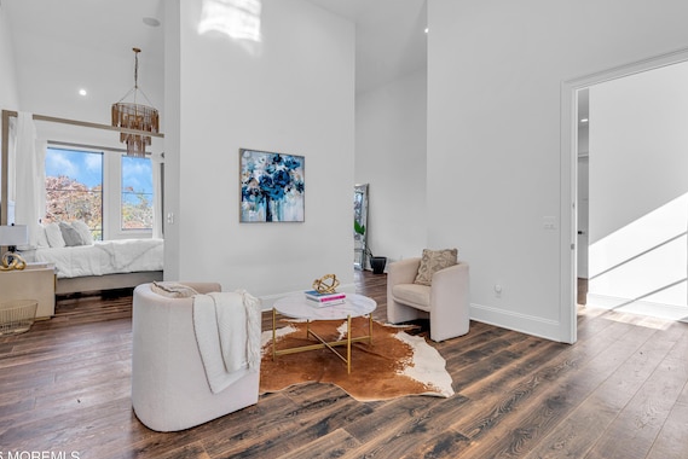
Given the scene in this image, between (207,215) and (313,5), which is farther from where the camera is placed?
(313,5)

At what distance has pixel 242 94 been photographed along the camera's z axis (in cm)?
425

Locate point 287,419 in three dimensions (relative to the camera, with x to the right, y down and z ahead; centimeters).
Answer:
(-33, 109, 207)

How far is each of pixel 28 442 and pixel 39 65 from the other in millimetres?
6594

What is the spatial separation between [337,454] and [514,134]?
336 cm

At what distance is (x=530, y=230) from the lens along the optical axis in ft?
11.7

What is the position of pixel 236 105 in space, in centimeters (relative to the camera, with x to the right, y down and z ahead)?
(-128, -147, 420)

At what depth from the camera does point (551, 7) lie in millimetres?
3378

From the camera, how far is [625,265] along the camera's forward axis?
4442 millimetres

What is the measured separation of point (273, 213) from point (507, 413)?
10.8 ft

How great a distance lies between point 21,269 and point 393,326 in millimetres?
4102

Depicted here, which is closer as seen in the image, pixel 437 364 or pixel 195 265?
pixel 437 364

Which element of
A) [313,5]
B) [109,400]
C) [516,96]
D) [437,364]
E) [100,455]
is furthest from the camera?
[313,5]

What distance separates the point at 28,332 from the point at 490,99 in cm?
540

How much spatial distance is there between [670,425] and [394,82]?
6814 millimetres

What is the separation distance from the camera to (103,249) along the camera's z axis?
204 inches

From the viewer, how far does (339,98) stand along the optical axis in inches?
202

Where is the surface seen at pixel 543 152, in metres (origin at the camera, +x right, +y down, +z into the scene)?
(1.95, -0.75, 3.45)

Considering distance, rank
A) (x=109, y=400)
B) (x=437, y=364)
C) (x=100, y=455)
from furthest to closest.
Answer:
(x=437, y=364), (x=109, y=400), (x=100, y=455)

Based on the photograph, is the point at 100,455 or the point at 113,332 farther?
the point at 113,332

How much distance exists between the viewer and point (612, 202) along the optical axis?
15.0 feet

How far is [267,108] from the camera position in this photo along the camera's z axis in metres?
4.46

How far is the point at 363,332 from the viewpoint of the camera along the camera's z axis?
142 inches
